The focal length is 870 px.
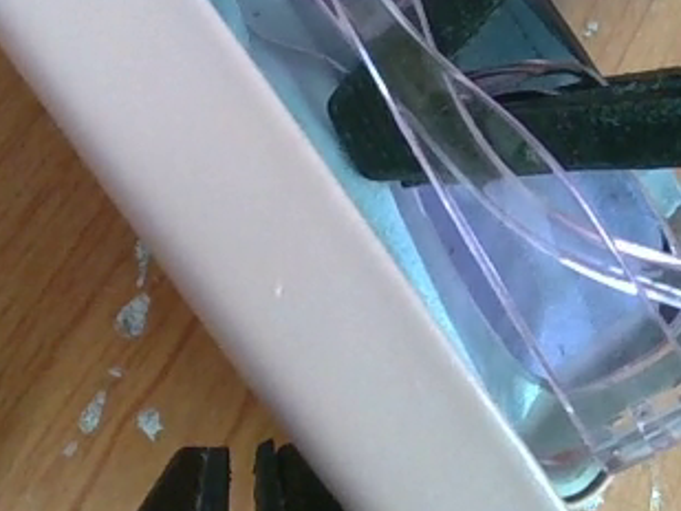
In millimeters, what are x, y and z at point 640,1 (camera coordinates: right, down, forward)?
(68, -59, 203)

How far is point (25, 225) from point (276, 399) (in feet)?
0.24

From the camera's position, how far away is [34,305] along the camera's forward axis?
0.12 m

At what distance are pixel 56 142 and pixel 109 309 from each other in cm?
2.7

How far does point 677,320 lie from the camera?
0.15 m

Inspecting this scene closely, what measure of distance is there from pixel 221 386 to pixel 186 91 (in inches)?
3.36

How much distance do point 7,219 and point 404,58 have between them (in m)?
0.06

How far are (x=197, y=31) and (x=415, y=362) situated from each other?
0.03 meters

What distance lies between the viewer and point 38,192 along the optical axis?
127mm

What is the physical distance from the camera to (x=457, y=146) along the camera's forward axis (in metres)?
0.13

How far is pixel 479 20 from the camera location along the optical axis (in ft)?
0.40

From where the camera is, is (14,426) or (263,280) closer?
(263,280)

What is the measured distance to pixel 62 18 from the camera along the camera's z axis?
0.188ft

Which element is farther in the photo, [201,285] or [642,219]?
[642,219]

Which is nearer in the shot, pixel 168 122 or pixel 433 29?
pixel 168 122

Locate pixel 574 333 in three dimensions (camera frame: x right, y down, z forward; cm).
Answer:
(3.7, 1.2, 14.6)

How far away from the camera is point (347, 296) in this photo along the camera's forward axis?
0.210 feet

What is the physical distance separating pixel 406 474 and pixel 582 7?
152 millimetres

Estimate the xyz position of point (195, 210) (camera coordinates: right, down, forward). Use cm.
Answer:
(-1.0, -0.3, 6.1)

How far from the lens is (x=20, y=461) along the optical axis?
0.12 meters

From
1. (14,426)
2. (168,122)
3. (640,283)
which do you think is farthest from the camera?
(640,283)

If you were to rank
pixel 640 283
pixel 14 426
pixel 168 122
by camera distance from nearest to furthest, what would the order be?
pixel 168 122, pixel 14 426, pixel 640 283

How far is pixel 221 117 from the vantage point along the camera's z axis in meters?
0.06
